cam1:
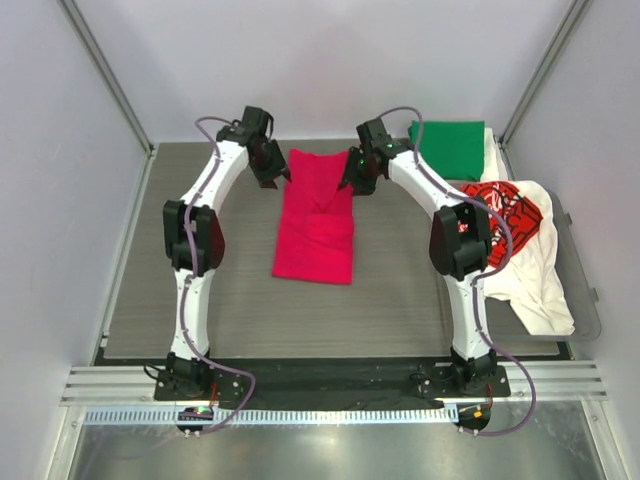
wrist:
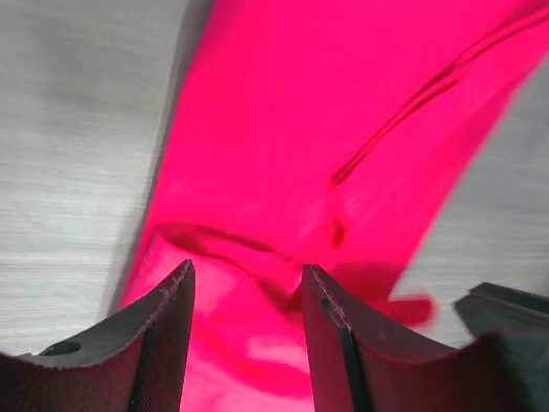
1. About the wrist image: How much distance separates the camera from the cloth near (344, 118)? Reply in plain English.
From the lens, the cloth near (344, 118) is about 24 centimeters away.
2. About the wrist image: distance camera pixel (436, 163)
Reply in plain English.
The camera sees pixel (436, 163) at a depth of 29 centimeters.
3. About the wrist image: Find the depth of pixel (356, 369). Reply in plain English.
The camera sees pixel (356, 369) at a depth of 7 centimeters.
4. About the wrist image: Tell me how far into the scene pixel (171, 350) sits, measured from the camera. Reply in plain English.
The range from the camera to pixel (171, 350) is 10 centimeters.
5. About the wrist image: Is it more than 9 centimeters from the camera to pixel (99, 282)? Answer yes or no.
yes
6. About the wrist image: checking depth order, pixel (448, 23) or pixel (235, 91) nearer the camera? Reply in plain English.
Pixel (448, 23) and pixel (235, 91) differ in depth, and the closer of them is pixel (235, 91).
